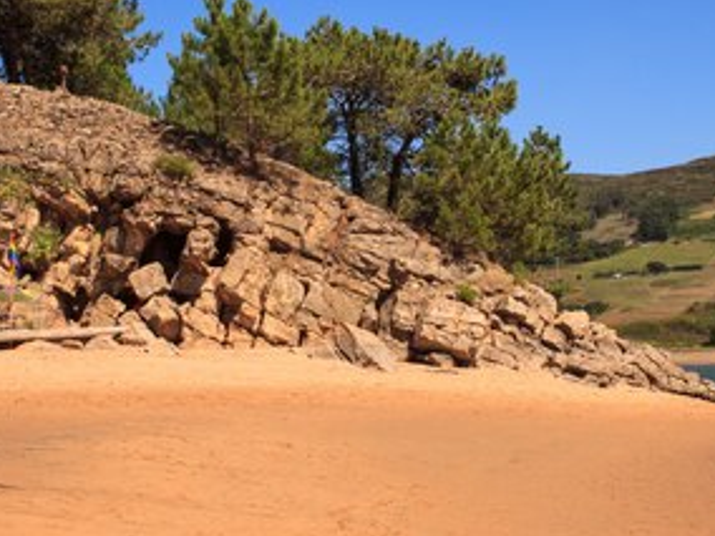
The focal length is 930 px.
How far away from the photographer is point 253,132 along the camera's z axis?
32.7 meters

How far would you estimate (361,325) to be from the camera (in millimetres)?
29526

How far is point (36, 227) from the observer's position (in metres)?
29.0

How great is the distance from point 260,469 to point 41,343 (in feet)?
44.8

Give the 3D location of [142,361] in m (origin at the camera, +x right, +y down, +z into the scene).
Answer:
(-5.05, 2.17, 22.07)

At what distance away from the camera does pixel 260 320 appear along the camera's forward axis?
27267 millimetres

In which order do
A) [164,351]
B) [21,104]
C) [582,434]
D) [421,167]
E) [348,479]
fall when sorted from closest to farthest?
[348,479] < [582,434] < [164,351] < [21,104] < [421,167]

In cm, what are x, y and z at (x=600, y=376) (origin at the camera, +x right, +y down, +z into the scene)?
(809, 358, 3109)

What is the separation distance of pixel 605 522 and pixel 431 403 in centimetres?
1089

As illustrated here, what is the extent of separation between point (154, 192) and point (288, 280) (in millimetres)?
5345

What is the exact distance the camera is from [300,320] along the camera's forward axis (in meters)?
27.9

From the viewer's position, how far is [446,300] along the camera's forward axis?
30214mm

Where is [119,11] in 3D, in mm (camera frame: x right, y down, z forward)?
(-10971, -11866, 42533)

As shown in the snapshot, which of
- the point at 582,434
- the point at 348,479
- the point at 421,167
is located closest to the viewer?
the point at 348,479

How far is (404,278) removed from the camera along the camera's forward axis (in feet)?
102

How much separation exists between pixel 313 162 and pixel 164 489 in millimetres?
26750

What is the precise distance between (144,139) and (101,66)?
1123 centimetres

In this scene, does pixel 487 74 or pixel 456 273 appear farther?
pixel 487 74

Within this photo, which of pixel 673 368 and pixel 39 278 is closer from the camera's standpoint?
pixel 39 278

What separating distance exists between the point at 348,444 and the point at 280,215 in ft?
54.2

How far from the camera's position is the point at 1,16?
38.0m

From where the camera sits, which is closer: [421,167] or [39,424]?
[39,424]

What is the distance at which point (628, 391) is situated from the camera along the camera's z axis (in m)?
29.3
